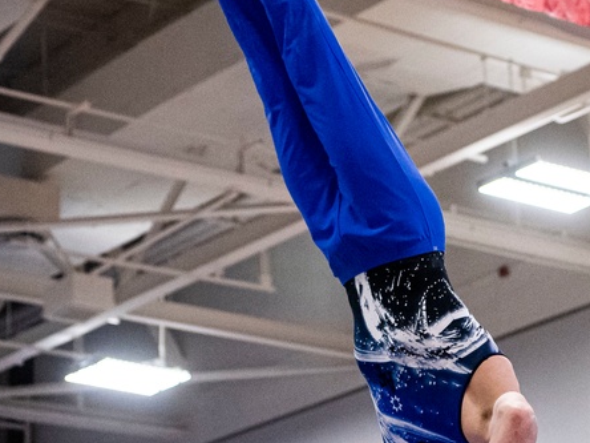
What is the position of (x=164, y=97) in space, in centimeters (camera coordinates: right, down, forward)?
(-75, -70, 893)

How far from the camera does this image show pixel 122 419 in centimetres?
1346

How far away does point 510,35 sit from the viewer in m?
8.62

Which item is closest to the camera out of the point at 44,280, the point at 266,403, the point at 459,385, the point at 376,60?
the point at 459,385

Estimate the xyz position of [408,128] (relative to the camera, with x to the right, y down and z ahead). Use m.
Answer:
(0.73, -0.60, 10.12)

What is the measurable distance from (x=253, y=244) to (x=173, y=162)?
1.34 meters

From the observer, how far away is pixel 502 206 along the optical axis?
34.7 ft

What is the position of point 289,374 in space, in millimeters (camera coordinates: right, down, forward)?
(-46, 1185, 12105)

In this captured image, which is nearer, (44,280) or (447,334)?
(447,334)

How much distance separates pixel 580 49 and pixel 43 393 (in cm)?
578

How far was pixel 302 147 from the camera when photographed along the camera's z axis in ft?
12.7

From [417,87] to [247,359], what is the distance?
421cm

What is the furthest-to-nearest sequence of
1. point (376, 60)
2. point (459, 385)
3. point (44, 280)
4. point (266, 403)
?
point (266, 403), point (44, 280), point (376, 60), point (459, 385)

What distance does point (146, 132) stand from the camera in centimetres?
934

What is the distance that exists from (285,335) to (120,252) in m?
1.34

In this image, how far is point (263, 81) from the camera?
12.9 feet

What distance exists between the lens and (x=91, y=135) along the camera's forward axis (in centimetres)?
822

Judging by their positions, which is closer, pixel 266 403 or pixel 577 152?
pixel 577 152

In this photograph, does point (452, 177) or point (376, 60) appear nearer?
point (376, 60)

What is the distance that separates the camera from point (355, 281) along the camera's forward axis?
12.4 feet

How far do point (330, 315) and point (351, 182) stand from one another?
8254mm

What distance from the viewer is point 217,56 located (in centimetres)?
867

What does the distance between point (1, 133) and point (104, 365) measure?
11.3ft
